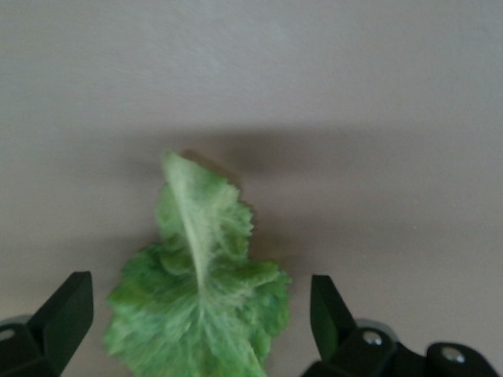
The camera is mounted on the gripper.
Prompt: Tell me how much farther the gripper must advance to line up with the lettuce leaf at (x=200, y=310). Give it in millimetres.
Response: about 63 millimetres

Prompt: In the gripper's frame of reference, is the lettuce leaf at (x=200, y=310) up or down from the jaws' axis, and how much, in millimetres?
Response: down: 49 millimetres

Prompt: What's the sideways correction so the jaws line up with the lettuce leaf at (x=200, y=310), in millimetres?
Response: left: 7 millimetres

